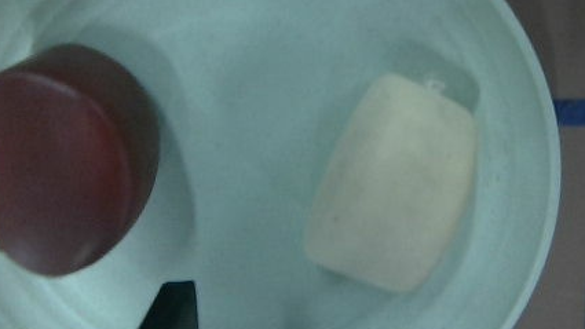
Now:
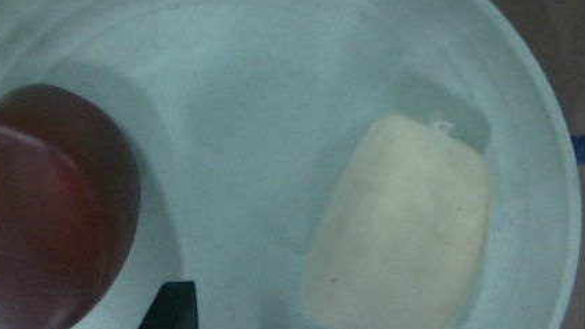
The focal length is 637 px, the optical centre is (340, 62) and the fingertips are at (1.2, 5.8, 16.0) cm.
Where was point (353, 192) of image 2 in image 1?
[353, 140]
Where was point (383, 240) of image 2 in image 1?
[380, 184]
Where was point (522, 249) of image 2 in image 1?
[508, 202]
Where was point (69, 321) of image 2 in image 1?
[94, 256]
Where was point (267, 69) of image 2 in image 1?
[276, 32]
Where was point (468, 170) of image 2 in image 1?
[458, 123]
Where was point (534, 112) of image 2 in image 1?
[520, 77]
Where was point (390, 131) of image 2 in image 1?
[387, 88]
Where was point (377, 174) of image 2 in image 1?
[376, 125]
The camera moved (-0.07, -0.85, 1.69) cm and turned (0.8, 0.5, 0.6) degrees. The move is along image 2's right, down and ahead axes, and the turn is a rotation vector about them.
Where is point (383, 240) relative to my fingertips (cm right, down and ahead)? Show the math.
In image 1: (380, 184)
Lens distortion: small
Without the rotation = (380, 184) rotated by (-0.8, -0.5, -0.6) degrees = (376, 193)
Parallax in y = 193 - 240 = -47 px
Pixels from centre = 193 - 62 = 131 px
Depth = (focal length · move down - pixels from centre · move ahead) / parallax = (637 · (-0.85) - 131 · 1.69) / (-47) = (-541.45 - 221.39) / (-47) = -762.84 / (-47) = 16.2 cm
Right of the camera = (x - centre x) · depth / focal length = (383 - 340) · 16.2 / 637 = 1.1 cm
Down from the camera = (y - centre y) · depth / focal length = (240 - 62) · 16.2 / 637 = 4.5 cm
From the fingertips = (right, down, depth) - fingertips = (1.1, 4.5, 16.2) - (1.2, 5.8, 16.0) = (-0.1, -1.3, 0.2) cm
Between the fingers? maybe
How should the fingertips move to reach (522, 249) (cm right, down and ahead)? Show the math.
In image 1: (508, 202)
Lens distortion: small
Without the rotation = (508, 202) rotated by (-0.8, -0.5, -0.6) degrees = (504, 209)
Parallax in y = 209 - 249 = -40 px
Pixels from centre = 209 - 62 = 147 px
Depth = (focal length · move down - pixels from centre · move ahead) / parallax = (637 · (-0.85) - 147 · 1.69) / (-40) = (-541.45 - 248.43) / (-40) = -789.88 / (-40) = 19.7 cm
Right of the camera = (x - centre x) · depth / focal length = (522 - 340) · 19.7 / 637 = 5.6 cm
Down from the camera = (y - centre y) · depth / focal length = (249 - 62) · 19.7 / 637 = 5.8 cm
From the fingertips = (right, down, depth) - fingertips = (5.6, 5.8, 19.7) - (1.2, 5.8, 16.0) = (4.4, 0.0, 3.7) cm
Between the fingers? no
